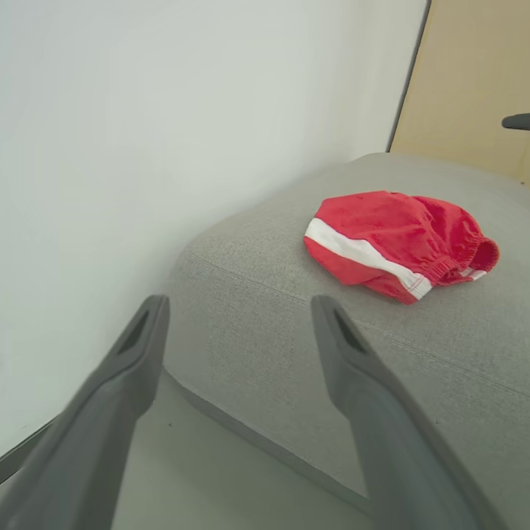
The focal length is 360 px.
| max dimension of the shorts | 22.2 centimeters |
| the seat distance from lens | 36.4 centimeters |
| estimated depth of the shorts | 41.3 centimeters |
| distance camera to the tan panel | 130.7 centimeters |
